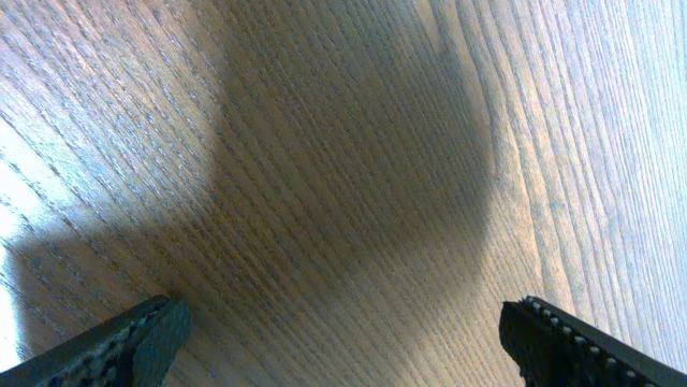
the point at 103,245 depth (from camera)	9.0 cm
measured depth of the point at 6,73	7.8 cm
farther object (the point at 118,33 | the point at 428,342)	the point at 428,342
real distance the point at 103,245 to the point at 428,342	12.8 cm
